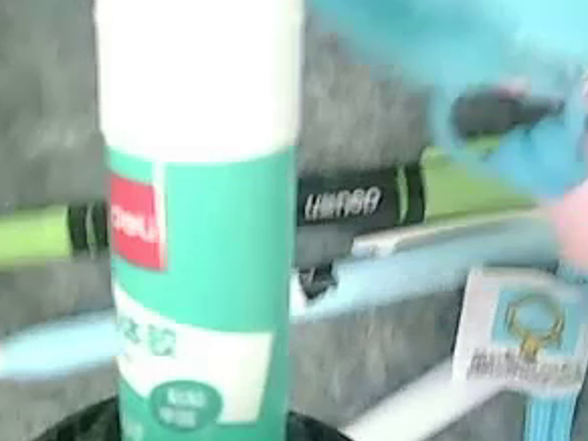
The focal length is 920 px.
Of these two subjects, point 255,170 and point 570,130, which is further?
point 570,130

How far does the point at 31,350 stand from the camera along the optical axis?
206mm

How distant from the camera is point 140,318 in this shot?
0.351 ft

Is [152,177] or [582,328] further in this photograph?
[582,328]

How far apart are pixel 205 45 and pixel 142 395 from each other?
45 millimetres

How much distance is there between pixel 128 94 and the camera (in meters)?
0.096

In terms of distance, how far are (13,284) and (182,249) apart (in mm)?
117

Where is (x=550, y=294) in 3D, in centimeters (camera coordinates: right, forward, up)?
(5.9, 21.5, -1.7)

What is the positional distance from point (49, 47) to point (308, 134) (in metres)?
0.058

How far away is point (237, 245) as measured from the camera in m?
0.101

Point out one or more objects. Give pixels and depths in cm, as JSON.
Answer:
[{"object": "white stick", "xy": [403, 409], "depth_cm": 21.8}, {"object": "green pen", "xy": [19, 239], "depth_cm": 19.6}, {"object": "light blue pen", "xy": [63, 344], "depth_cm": 20.6}, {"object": "small tag", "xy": [524, 336], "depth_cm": 21.8}]

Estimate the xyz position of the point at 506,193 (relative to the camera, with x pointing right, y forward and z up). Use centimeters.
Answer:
(4.6, 20.6, 0.6)

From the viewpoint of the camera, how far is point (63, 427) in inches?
4.73

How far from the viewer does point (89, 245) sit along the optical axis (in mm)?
199

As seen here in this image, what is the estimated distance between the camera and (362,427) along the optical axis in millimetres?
219

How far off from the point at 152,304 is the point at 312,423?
3.5 centimetres

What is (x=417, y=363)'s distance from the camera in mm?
218
